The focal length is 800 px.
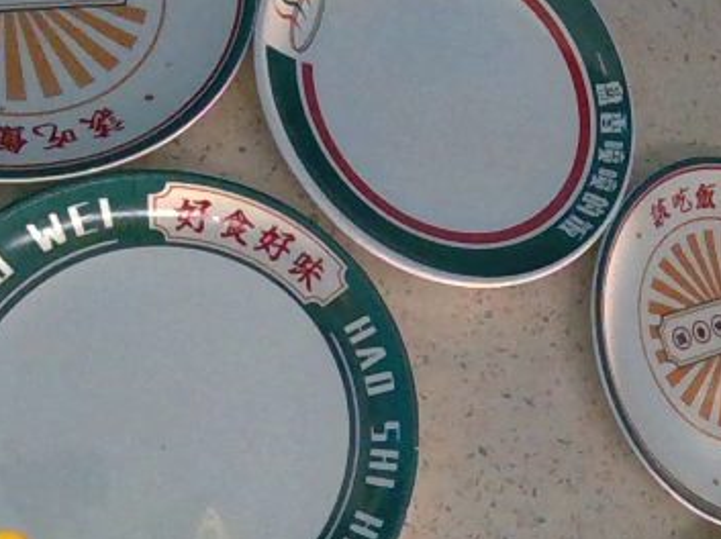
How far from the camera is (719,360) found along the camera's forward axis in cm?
37.6

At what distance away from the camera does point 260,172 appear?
0.321 m

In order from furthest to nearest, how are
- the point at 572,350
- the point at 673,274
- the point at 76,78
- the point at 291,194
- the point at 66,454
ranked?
the point at 673,274 > the point at 572,350 > the point at 291,194 > the point at 76,78 > the point at 66,454

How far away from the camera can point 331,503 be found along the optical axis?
29.0 centimetres

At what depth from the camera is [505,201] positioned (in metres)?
0.349

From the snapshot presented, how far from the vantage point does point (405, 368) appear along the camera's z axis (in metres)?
0.301

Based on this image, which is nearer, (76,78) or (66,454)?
(66,454)

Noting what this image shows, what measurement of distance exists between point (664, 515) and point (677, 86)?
0.219m

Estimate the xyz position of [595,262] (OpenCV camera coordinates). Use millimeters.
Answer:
(111, -3, 367)

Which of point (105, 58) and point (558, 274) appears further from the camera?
point (558, 274)

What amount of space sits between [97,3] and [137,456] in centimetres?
16.9

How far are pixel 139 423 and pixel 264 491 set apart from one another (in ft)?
0.163

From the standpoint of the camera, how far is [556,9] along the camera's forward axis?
0.378 meters

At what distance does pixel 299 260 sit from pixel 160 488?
9.5 cm

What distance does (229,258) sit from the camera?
300 mm

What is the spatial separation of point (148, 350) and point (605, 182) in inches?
8.37

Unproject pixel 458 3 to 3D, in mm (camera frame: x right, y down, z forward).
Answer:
(46, -124, 369)

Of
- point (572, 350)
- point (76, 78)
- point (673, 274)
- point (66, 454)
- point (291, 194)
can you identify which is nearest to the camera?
point (66, 454)

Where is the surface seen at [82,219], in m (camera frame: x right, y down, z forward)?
(-0.095, -0.017, 0.281)

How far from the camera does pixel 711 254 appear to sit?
38.8 cm

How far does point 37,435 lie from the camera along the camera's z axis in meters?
0.267

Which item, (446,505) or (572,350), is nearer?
(446,505)

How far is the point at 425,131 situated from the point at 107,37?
0.133 meters
